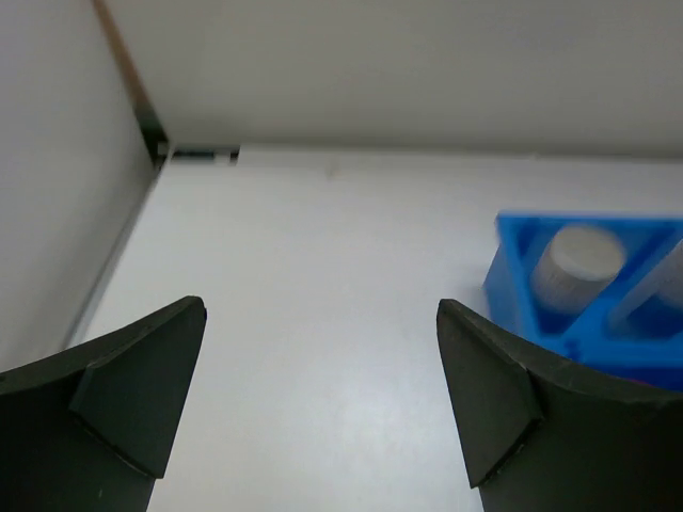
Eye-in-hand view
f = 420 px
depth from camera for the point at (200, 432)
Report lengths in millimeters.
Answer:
Roughly 422mm.
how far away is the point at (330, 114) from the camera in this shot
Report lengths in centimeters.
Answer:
64.0cm.
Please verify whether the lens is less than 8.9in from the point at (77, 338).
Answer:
No.
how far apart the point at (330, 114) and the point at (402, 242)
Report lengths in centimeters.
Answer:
Somewhere around 23.7cm.
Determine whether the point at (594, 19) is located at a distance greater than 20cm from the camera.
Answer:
Yes.
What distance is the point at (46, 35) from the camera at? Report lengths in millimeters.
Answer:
The point at (46, 35) sits about 463mm away.
